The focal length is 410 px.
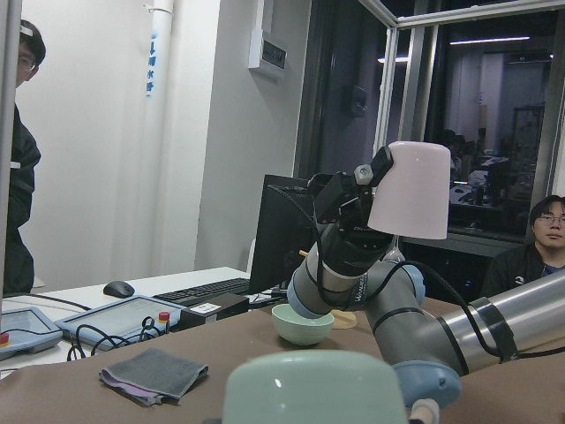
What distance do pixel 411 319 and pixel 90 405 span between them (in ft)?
1.477

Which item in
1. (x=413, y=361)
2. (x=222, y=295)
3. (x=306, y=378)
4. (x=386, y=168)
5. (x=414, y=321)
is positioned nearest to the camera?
(x=306, y=378)

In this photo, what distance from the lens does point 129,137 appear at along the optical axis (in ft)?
8.622

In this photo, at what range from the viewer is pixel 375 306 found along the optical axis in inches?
22.57

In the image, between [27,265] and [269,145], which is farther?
[269,145]

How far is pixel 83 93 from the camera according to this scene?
2.364 meters

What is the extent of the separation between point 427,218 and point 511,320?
7.88 inches

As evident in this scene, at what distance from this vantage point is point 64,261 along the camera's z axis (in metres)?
2.460

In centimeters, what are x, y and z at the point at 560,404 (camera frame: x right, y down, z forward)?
(48.2, 33.0, 70.9)

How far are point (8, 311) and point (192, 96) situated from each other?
176.1cm

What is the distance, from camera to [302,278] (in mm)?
578

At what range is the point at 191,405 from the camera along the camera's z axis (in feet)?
1.944

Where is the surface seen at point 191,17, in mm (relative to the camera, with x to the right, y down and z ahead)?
(-553, -1188, 2471)

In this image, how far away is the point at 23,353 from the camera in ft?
2.880

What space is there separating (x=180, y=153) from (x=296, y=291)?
214.0cm

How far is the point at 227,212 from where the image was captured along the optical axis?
272.9 centimetres

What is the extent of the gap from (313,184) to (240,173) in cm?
228.2

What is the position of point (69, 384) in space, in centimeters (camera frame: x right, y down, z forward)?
(-31.8, 25.4, 61.0)

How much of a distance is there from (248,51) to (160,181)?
1008 millimetres

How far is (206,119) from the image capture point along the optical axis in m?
2.459

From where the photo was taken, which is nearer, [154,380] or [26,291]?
[154,380]

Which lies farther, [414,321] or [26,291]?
[26,291]

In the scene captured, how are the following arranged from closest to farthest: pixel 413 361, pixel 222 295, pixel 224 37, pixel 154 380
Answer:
1. pixel 413 361
2. pixel 154 380
3. pixel 222 295
4. pixel 224 37
